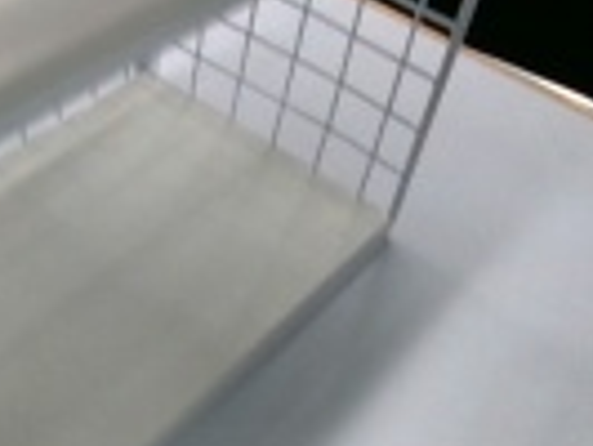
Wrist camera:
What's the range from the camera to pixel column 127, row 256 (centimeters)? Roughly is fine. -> 40 centimeters
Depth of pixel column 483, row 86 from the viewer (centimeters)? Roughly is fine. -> 58 centimeters
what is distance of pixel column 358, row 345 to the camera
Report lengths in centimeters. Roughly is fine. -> 42 centimeters
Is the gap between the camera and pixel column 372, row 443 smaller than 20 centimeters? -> no
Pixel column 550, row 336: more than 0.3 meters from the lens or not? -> yes
